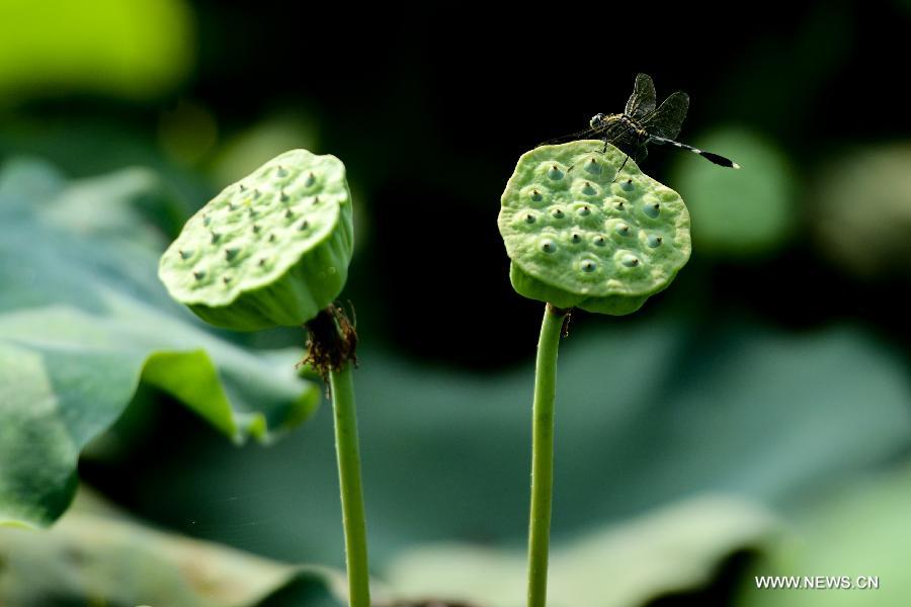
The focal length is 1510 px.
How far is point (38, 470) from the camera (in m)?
0.549
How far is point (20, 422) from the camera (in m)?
0.571
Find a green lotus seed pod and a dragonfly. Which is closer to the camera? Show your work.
Green lotus seed pod: at (591, 230), depth ≈ 46.6 cm
Dragonfly: at (644, 124), depth ≈ 51.4 cm
Comparison: 46.6 < 51.4
Closer to the camera: green lotus seed pod
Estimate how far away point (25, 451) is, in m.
0.557
